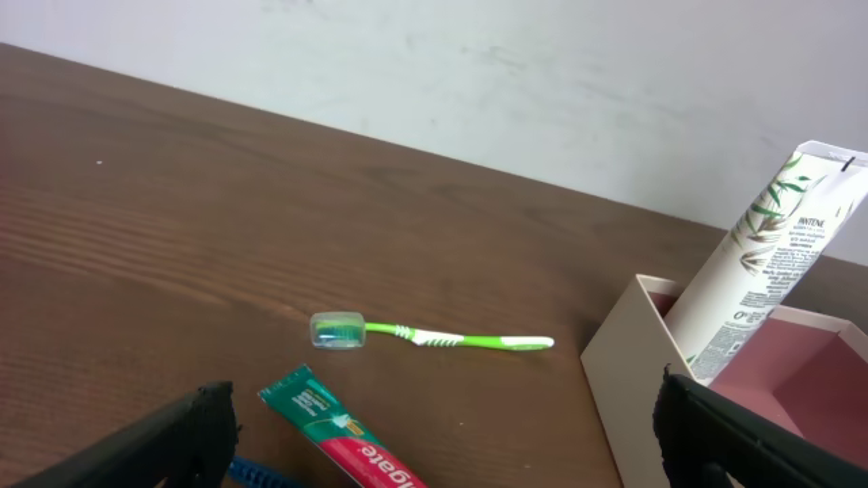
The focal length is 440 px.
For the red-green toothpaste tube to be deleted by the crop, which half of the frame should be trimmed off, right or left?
Left
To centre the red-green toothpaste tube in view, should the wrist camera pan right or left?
Left
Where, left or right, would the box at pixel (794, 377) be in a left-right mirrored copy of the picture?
Left
